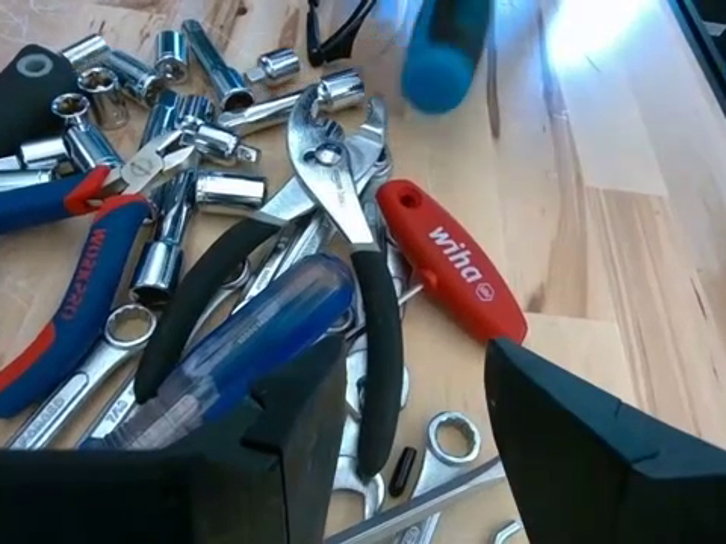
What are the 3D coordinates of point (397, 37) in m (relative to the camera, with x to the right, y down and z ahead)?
(0.019, -0.136, 0.283)

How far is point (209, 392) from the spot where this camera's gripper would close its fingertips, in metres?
0.062

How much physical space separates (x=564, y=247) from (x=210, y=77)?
0.179 m

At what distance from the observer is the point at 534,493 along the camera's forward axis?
0.078 m

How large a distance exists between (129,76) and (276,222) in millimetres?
107

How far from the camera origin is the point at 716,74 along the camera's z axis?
307 mm

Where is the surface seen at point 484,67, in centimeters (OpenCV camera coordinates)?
(6.9, -11.6, 27.9)

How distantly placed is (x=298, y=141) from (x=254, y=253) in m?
0.050

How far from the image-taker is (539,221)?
0.725 ft

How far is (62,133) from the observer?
20.1 centimetres

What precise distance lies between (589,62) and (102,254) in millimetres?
287

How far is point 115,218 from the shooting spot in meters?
0.167

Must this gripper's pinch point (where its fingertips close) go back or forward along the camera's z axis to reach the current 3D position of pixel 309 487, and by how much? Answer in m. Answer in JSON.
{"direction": "back", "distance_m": 0.035}

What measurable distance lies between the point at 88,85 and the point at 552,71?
24.4cm

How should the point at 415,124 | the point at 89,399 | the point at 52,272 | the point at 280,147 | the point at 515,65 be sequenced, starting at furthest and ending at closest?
the point at 515,65 > the point at 415,124 > the point at 280,147 > the point at 52,272 > the point at 89,399

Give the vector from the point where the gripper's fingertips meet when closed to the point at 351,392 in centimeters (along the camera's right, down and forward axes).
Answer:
(-1.3, 2.0, 5.3)

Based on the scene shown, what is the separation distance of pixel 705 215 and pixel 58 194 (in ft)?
0.926

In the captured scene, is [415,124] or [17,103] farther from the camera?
[415,124]

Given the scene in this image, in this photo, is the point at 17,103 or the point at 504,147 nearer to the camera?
the point at 17,103

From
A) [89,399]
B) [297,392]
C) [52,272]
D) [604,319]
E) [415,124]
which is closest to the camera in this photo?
[297,392]

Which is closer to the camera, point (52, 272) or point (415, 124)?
point (52, 272)

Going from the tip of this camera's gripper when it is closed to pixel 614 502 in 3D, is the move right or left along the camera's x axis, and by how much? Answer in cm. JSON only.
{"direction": "right", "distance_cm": 2.1}

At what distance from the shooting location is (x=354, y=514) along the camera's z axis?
0.146 m

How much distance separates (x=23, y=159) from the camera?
0.184 metres

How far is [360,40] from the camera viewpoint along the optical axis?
10.87 inches

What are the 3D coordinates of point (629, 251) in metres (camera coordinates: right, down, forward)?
(0.119, -0.009, 0.219)

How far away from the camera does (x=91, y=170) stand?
0.176 metres
